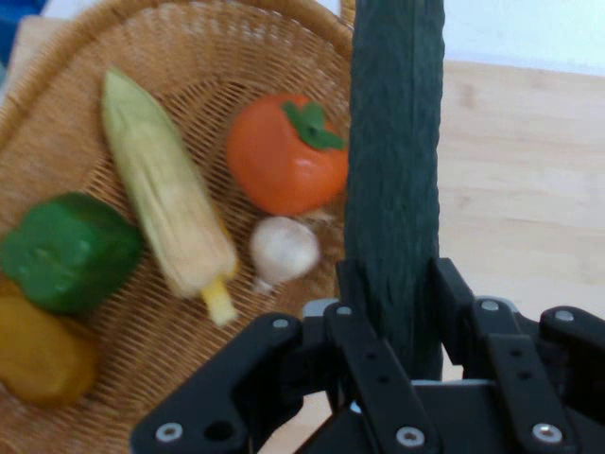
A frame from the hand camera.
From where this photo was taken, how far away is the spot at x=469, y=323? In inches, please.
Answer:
5.8 inches
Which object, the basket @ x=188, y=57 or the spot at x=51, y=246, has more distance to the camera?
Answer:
the basket @ x=188, y=57
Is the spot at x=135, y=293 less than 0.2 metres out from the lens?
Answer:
no
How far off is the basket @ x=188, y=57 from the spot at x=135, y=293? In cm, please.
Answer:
19.3 centimetres
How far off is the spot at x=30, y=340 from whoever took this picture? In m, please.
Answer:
0.351 metres
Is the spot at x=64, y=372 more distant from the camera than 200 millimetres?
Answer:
yes
